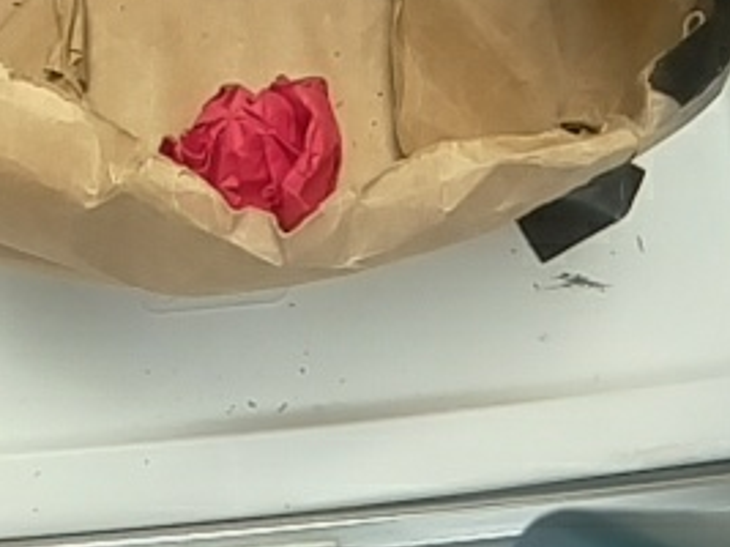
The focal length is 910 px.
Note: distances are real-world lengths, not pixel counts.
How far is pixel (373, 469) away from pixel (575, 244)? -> 9.7 centimetres.
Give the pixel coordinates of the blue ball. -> I don't see any blue ball in this image.
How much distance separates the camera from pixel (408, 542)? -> 29.8 centimetres.
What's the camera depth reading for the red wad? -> 25.3 centimetres.
